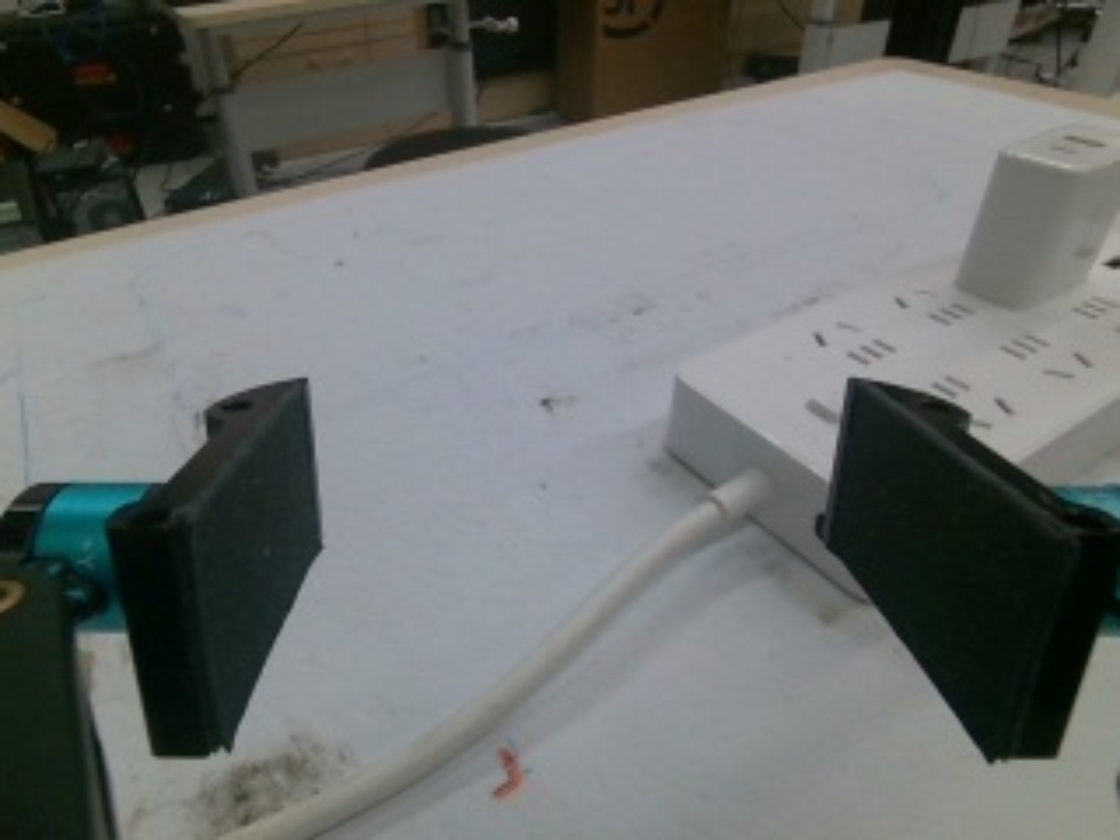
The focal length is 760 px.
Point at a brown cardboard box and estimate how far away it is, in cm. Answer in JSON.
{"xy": [645, 47], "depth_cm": 255.2}
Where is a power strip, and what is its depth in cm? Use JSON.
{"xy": [1072, 369], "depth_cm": 23.1}
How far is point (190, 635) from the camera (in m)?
0.07
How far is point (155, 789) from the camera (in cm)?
17.0
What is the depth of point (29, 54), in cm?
226.8
